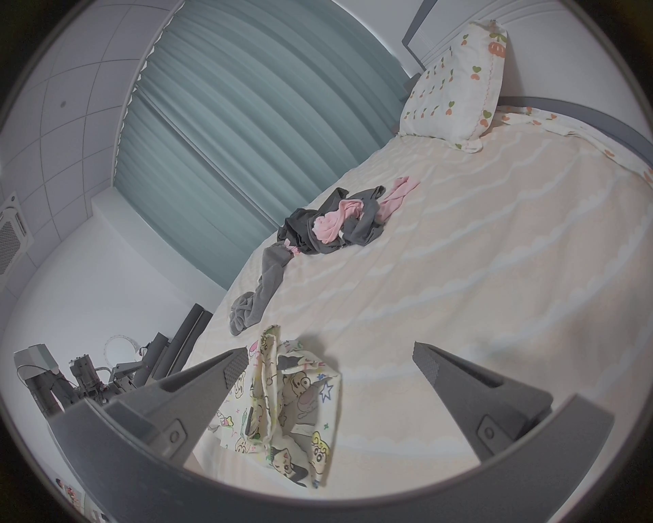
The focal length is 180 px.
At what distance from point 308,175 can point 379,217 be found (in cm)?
120.8

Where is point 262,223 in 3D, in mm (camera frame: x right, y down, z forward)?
(-650, -391, 1699)

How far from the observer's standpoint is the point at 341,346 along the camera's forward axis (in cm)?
22.9

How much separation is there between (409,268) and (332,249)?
0.233m

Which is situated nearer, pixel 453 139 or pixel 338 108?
pixel 453 139

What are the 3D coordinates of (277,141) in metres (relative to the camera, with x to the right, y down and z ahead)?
(-0.387, -0.958, 1.206)

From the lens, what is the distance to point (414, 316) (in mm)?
184

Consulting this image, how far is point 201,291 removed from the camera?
2249 mm

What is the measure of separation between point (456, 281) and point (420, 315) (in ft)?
0.185

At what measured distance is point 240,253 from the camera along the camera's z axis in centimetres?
200.1

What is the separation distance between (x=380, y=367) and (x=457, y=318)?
0.096 metres

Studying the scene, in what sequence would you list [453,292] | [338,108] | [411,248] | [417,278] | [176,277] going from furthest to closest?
[176,277]
[338,108]
[411,248]
[417,278]
[453,292]

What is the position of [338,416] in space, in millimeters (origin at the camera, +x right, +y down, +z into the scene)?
(13, 172, 158)

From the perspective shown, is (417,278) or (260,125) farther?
(260,125)

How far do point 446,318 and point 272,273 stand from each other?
0.510 meters

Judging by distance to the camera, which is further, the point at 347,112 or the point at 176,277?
the point at 176,277

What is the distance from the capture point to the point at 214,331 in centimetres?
79.9

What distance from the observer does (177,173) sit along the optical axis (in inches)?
55.42

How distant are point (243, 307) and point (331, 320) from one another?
1.132ft

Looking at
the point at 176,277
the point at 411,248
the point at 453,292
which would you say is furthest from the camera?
the point at 176,277

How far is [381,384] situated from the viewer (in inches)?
6.18

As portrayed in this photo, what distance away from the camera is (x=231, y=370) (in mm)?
73

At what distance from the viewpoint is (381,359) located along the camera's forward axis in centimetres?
17.8
